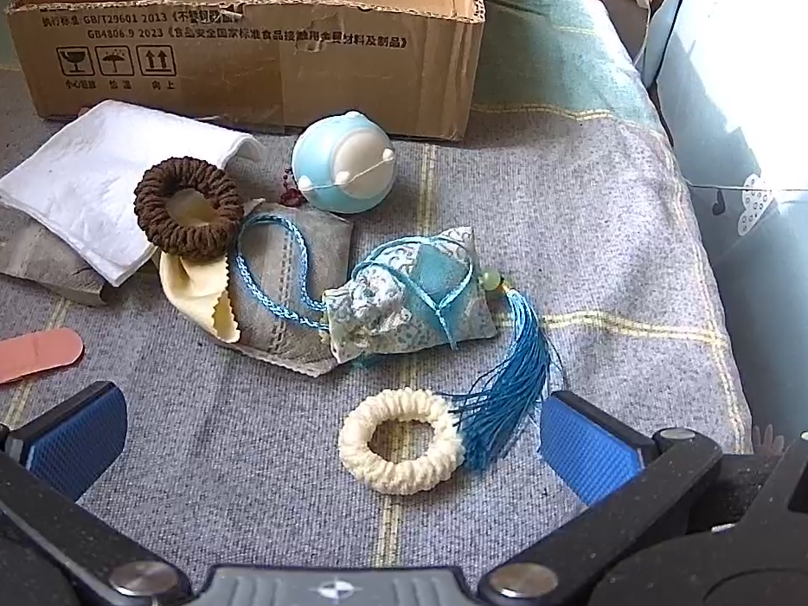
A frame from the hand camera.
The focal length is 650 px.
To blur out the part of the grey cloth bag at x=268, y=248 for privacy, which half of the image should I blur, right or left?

left

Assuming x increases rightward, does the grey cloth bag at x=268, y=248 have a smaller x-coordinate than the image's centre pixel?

yes

